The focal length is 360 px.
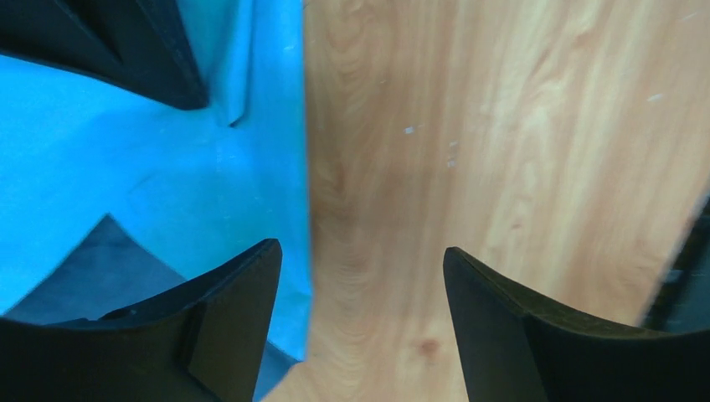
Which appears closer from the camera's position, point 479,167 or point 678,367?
point 678,367

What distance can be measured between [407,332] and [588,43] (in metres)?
0.180

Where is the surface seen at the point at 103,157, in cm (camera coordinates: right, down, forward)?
(-13.5, -2.4, 18.7)

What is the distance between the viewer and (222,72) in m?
0.158

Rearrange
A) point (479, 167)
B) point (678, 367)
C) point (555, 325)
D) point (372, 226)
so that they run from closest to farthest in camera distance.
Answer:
1. point (678, 367)
2. point (555, 325)
3. point (479, 167)
4. point (372, 226)

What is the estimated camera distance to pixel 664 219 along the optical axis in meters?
0.174

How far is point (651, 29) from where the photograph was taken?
0.457ft

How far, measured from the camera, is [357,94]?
0.536 feet

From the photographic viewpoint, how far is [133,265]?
21.9cm

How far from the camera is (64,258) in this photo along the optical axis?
8.45 inches

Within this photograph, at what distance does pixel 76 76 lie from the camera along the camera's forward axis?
167mm

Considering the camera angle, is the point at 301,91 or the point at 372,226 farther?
the point at 372,226

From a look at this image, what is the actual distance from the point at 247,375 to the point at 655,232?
198 mm

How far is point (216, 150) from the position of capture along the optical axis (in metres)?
0.182

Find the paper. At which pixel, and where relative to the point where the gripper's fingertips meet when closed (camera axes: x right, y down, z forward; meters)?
[151,159], offset (-0.109, -0.042, 0.037)

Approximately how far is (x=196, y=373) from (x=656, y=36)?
0.194m

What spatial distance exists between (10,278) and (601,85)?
1.106 feet

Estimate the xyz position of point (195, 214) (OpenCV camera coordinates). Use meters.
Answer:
(-0.092, 0.006, 0.200)
